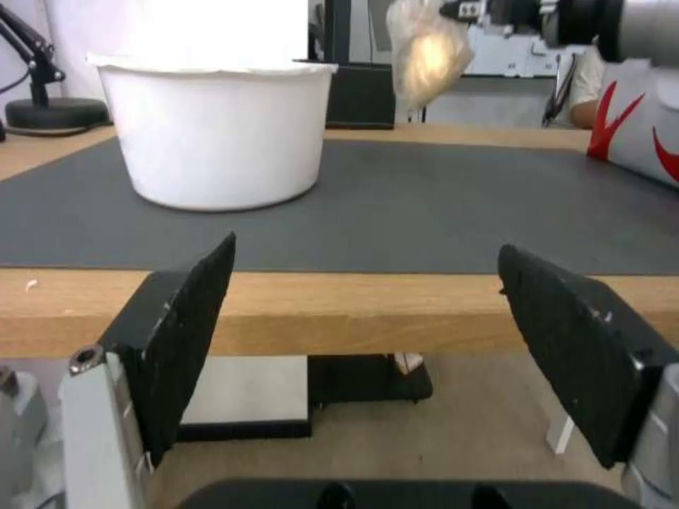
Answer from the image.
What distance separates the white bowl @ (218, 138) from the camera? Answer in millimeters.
279 millimeters
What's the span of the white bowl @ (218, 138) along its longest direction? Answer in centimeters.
18.5 centimeters
